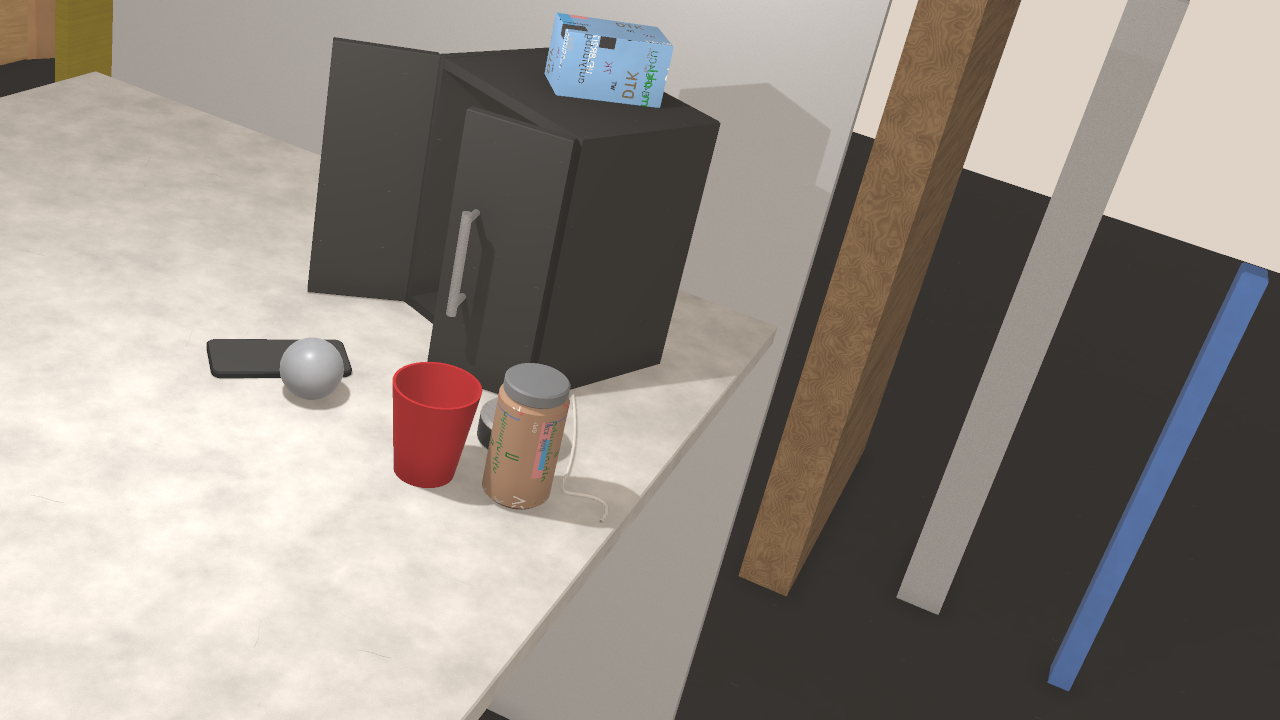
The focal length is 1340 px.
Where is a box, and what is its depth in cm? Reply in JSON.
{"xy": [608, 60], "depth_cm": 148.4}
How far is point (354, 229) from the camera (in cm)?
161.4
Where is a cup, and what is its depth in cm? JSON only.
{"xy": [430, 428], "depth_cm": 130.5}
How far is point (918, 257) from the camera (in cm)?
285.8
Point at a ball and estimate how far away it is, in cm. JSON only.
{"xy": [311, 368], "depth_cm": 140.5}
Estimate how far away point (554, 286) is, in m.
1.468
